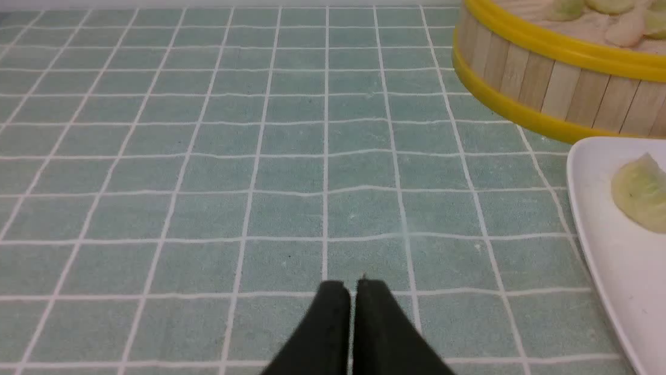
- What's the distance from my viewpoint to pixel (48,269)?
A: 88 mm B: 201 mm C: 303 mm D: 133 mm
- C
- Who is nearer to the camera, pixel (575,187) or pixel (485,63)?
A: pixel (485,63) B: pixel (575,187)
- B
- depth from camera for pixel (664,148)
A: 198 mm B: 339 mm
- B
- I want to know how far pixel (561,351) is from the camera.
A: 471 mm B: 262 mm
- B
- Pixel (623,349) is how far from pixel (561,351)?
A: 54 mm B: 30 mm C: 97 mm D: 17 mm
- B
